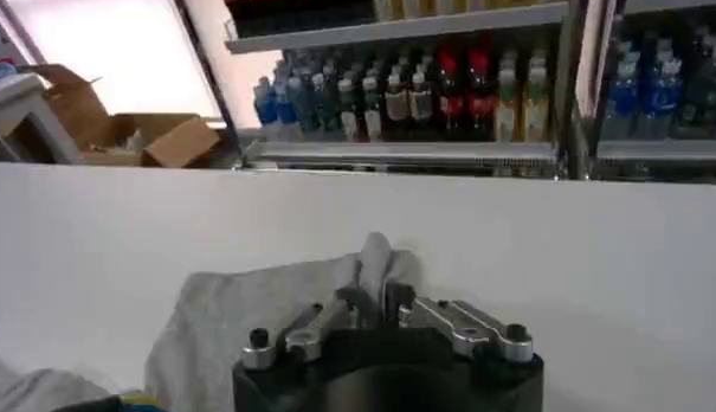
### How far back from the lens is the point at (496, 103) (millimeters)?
around 990 mm

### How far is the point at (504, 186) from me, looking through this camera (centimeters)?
around 28.1 cm

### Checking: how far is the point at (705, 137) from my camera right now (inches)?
around 33.6 in

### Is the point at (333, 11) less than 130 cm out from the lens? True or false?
true

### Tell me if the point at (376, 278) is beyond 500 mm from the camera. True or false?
false

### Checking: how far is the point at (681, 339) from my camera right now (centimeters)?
around 17.2 cm

